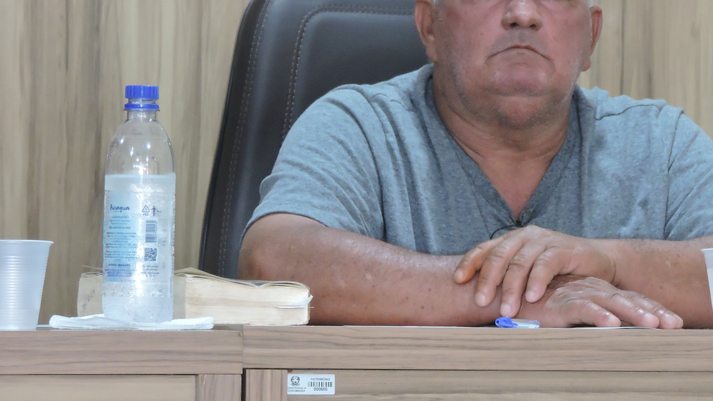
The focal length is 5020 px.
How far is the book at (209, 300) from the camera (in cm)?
487.3
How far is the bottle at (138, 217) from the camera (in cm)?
456.0
